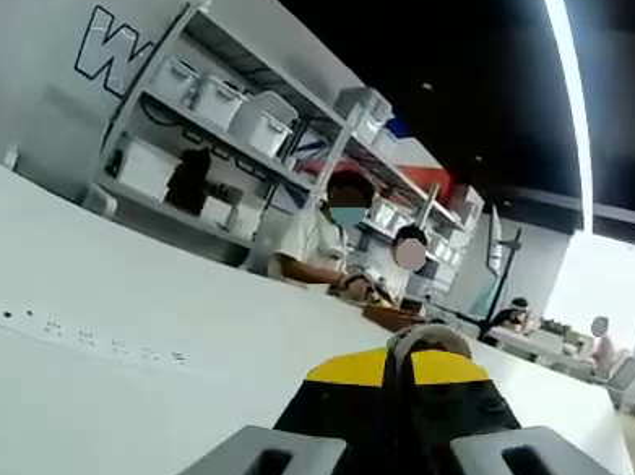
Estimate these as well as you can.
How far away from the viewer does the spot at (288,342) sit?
66 centimetres
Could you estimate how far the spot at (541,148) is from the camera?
319 centimetres
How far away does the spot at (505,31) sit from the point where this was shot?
191 centimetres
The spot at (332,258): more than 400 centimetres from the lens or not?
no
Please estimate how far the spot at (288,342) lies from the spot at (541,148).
380 centimetres
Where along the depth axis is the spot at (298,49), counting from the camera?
277 centimetres
